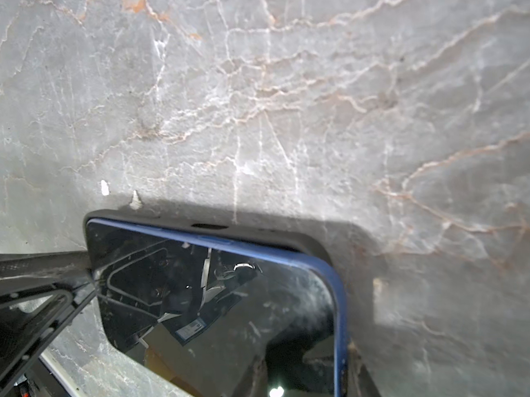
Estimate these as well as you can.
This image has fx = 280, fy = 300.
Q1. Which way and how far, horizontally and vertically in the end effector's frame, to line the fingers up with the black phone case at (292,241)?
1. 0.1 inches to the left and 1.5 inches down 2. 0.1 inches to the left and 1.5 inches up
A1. 2

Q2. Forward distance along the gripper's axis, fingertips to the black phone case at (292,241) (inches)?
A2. 0.7 inches

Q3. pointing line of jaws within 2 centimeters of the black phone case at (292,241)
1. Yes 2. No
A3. 2

